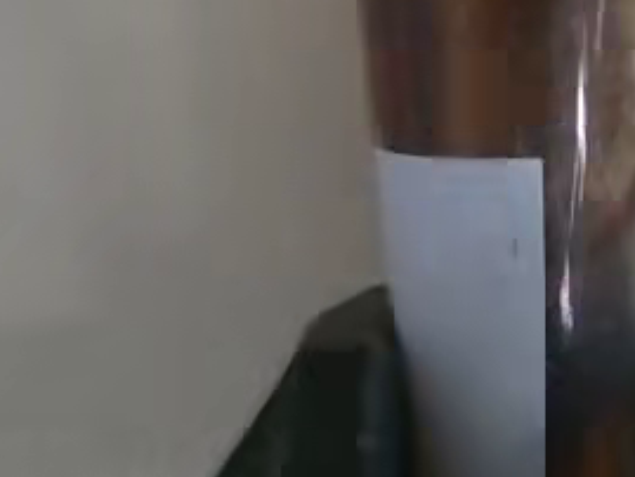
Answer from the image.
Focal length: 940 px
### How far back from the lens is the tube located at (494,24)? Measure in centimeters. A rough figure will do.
Approximately 7 cm.

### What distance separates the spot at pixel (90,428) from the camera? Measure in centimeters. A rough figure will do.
Approximately 11 cm.

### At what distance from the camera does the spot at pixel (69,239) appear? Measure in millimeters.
Approximately 106 mm.

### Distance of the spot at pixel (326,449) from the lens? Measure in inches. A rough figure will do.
Approximately 3 in.

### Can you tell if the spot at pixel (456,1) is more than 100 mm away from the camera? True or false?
False.

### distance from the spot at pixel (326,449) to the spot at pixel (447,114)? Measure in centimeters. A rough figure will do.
Approximately 3 cm.

